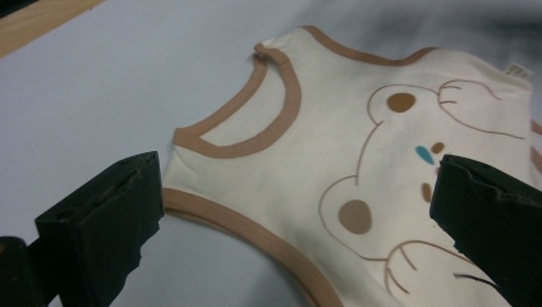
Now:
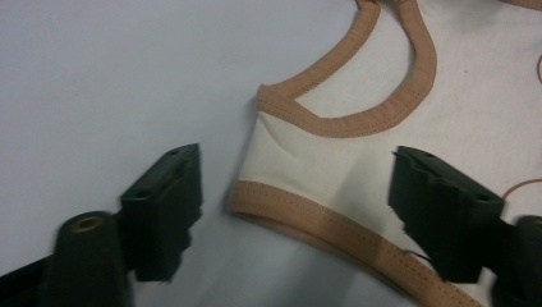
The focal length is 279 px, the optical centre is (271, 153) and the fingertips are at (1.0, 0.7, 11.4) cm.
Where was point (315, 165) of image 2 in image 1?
[207, 176]
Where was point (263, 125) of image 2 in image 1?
[176, 154]
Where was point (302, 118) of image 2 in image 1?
[202, 147]
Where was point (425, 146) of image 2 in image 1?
[283, 160]
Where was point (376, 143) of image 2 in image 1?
[251, 160]
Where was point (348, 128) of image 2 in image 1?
[233, 152]
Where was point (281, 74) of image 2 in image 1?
[195, 119]
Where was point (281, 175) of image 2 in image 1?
[184, 183]
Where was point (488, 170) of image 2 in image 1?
[322, 174]
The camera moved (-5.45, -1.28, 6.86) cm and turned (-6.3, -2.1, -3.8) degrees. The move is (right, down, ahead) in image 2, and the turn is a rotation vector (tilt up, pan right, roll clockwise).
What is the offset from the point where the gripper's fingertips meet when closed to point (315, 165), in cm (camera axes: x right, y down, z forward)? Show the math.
In image 1: (207, 176)
Lens distortion: small
Without the rotation = (207, 176) rotated by (6.3, 2.1, 3.8) degrees = (217, 141)
Shift in x = 217 − 315 = -98 px
Pixels from centre = 217 − 271 = -54 px
Depth = (focal length × move right − pixels from centre × move ahead) ÷ shift = (279 × (-5.45) − (-54) × 6.86) ÷ (-98) = (-1520.55 − (-370.44)) ÷ (-98) = -1150.11 ÷ (-98) = 11.7 cm
Right of the camera = (x − centre x) × depth ÷ focal length = (315 − 271) × 11.7 ÷ 279 = 1.8 cm
Down from the camera = (y − centre y) × depth ÷ focal length = (165 − 153) × 11.7 ÷ 279 = 0.5 cm
From the fingertips = (right, down, depth) − fingertips = (1.8, 0.5, 11.7) − (1.0, 0.7, 11.4) = (0.8, -0.2, 0.3) cm
Would the fingertips close on that exact spot? yes
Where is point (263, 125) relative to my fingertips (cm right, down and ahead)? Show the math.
In image 1: (176, 154)
Lens distortion: small
Without the rotation = (176, 154) rotated by (6.3, 2.1, 3.8) degrees = (188, 117)
Shift in x = 188 − 263 = -75 px
Pixels from centre = 188 − 271 = -83 px
Depth = (focal length × move right − pixels from centre × move ahead) ÷ shift = (279 × (-5.45) − (-83) × 6.86) ÷ (-75) = (-1520.55 − (-569.38)) ÷ (-75) = -951.17 ÷ (-75) = 12.7 cm
Right of the camera = (x − centre x) × depth ÷ focal length = (263 − 271) × 12.7 ÷ 279 = -0.4 cm
Down from the camera = (y − centre y) × depth ÷ focal length = (125 − 153) × 12.7 ÷ 279 = -1.3 cm
From the fingertips = (right, down, depth) − fingertips = (-0.4, -1.3, 12.7) − (1.0, 0.7, 11.4) = (-1.4, -2.0, 1.3) cm
Would the fingertips close on that exact spot? no
